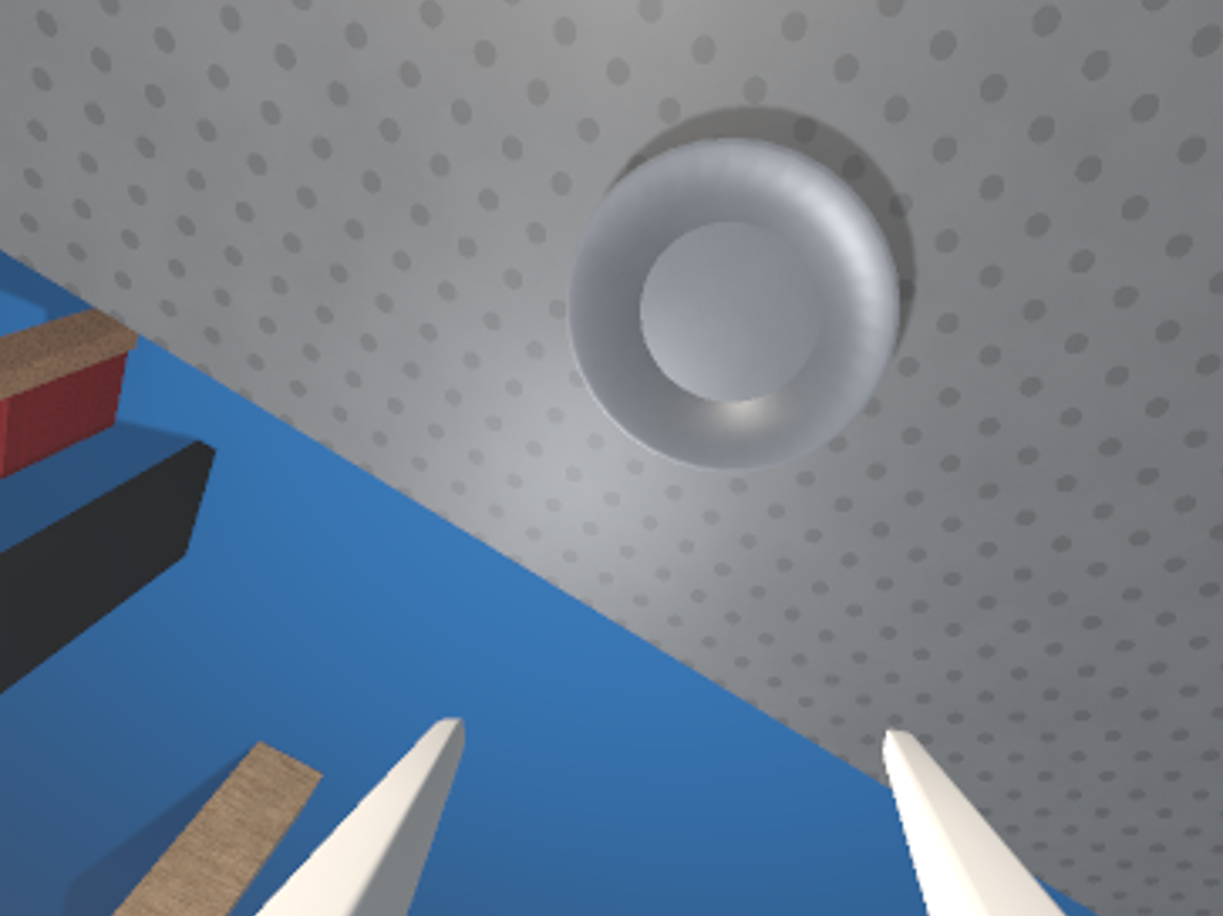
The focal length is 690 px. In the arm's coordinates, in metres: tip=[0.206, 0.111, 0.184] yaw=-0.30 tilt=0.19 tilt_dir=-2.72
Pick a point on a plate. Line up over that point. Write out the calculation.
Plate: pixel (732, 304)
Spot straight below the gripper: (764, 290)
Offset right in the picture: about -0.014 m
Offset up in the picture: about -0.008 m
Picture right, in the arm's axes = (cos(yaw), sin(yaw)) = (cos(-0.30), sin(-0.30)) = (0.955, -0.296)
Picture up, in the arm's axes = (-sin(yaw), cos(yaw)) = (0.296, 0.955)
Move = offset right * picture right + offset up * picture up = -0.014 * (0.955, -0.296) + (-0.008) * (0.296, 0.955) = (-0.016, -0.003) m
Goal = tip + move = (0.206, 0.111) + (-0.016, -0.003) = (0.190, 0.108) m
Distance to move = sqrt((-0.016)^2 + (-0.003)^2) = 0.016 m
Lined up to begin with (within 0.02 m)? 0.016 < 0.02, so yes
